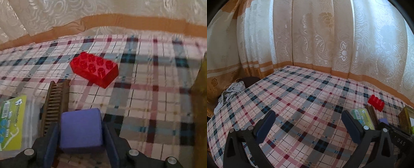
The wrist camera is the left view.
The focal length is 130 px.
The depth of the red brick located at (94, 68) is 0.167 m.
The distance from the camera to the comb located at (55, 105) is 0.150 m.
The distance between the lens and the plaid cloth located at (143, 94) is 0.150 m.
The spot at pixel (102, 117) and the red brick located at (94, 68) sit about 0.061 m from each other.
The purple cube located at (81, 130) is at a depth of 0.108 m.
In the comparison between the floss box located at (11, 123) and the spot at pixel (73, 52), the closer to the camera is the floss box located at (11, 123).
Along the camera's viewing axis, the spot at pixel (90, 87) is 0.172 m out.
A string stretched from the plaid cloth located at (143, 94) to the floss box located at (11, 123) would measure 0.153 m.
